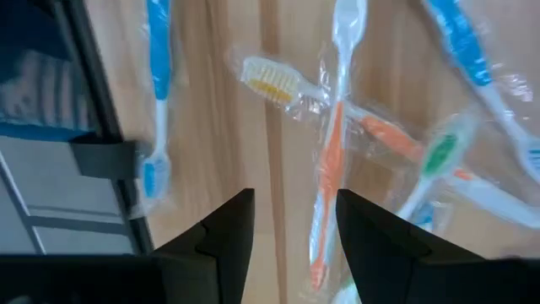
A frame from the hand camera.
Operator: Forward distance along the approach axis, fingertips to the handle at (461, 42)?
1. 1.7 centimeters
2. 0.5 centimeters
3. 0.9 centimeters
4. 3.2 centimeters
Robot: 4. 3.2 centimeters
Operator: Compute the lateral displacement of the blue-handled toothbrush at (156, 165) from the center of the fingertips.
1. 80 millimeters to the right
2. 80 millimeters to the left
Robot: 2. 80 millimeters to the left
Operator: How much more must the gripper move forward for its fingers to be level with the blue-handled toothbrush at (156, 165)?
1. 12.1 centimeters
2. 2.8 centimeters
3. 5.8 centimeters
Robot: 3. 5.8 centimeters
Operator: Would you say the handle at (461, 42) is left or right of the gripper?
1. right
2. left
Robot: 1. right
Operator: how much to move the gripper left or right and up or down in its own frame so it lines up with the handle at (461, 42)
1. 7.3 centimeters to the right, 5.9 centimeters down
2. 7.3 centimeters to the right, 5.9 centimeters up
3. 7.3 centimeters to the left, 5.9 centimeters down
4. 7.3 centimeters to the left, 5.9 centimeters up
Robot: 2. 7.3 centimeters to the right, 5.9 centimeters up
